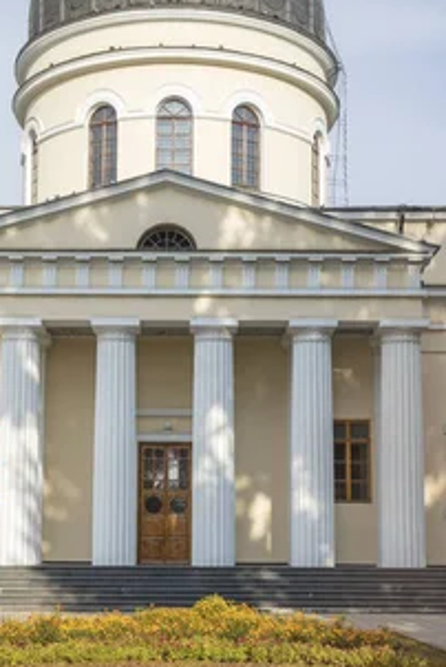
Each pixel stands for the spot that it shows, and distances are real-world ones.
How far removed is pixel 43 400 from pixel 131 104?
951cm

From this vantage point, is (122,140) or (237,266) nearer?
(237,266)

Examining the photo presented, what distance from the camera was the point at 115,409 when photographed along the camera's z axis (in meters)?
26.8

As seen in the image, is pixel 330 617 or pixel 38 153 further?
pixel 38 153

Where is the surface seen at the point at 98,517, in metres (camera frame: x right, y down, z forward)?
(-2.85, 4.21, 26.39)

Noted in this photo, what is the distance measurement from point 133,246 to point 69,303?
2132 millimetres

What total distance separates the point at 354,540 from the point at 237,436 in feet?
12.8

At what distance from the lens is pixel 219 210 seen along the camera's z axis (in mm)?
28287

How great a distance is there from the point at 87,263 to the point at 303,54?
11.7 m

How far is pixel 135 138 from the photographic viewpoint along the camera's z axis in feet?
109

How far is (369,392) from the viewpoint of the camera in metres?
29.9

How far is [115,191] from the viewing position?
92.0 ft

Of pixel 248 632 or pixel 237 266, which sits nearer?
pixel 248 632

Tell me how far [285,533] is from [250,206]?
820 centimetres

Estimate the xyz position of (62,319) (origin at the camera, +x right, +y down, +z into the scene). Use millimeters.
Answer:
(-3745, -337, 27195)

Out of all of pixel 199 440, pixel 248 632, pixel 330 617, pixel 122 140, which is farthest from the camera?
pixel 122 140

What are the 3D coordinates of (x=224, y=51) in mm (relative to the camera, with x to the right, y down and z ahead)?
(17, -7912, 33315)

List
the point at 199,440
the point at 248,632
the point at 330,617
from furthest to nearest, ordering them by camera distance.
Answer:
the point at 199,440 → the point at 330,617 → the point at 248,632

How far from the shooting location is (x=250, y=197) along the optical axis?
28056 mm

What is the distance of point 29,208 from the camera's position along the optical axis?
90.6 ft

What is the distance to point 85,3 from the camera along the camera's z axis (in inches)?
1349

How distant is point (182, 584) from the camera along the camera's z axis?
24.6m

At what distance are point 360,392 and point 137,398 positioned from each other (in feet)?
18.7
